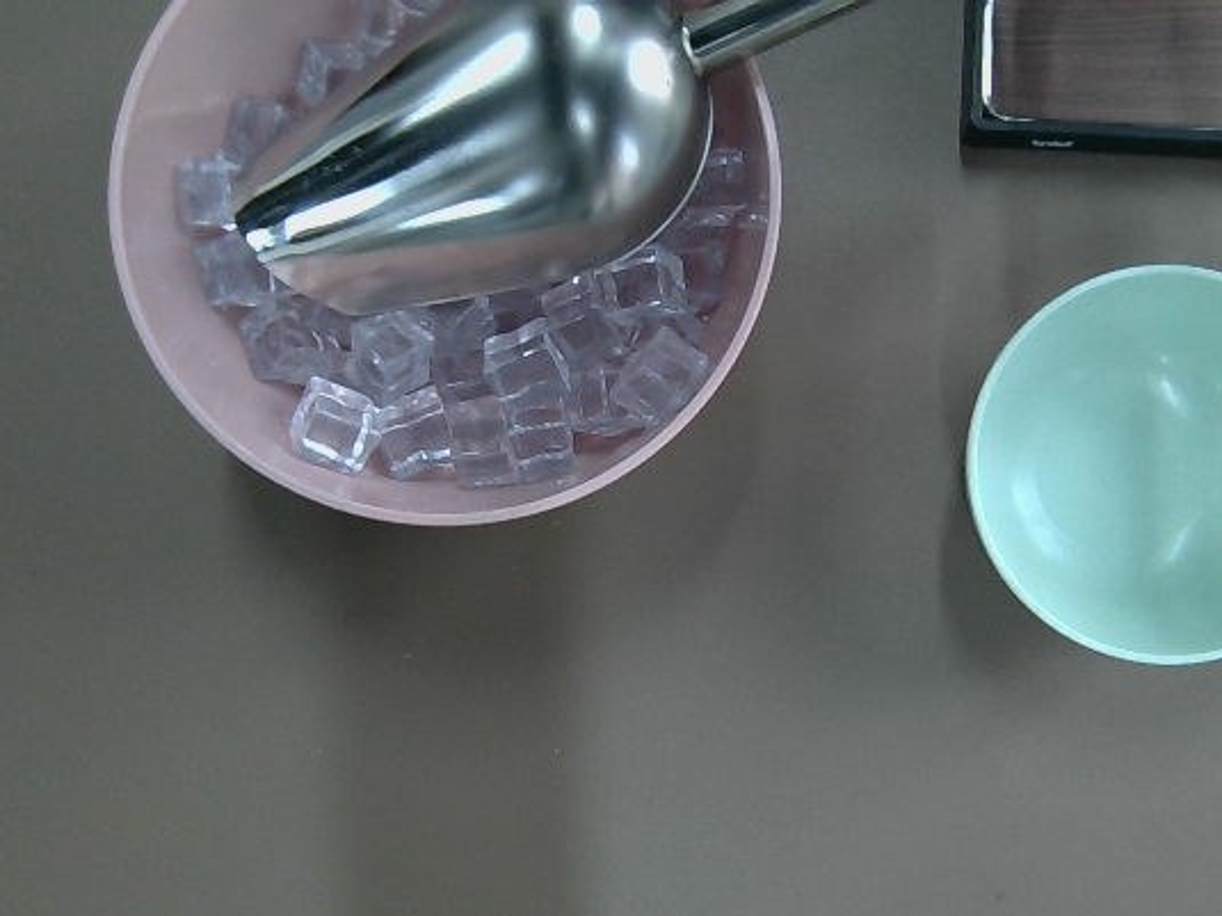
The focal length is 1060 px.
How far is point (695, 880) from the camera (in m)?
0.40
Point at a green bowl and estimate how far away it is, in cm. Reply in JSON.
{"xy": [1166, 460], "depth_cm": 39.7}
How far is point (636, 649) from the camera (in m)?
0.40
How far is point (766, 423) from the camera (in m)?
0.41
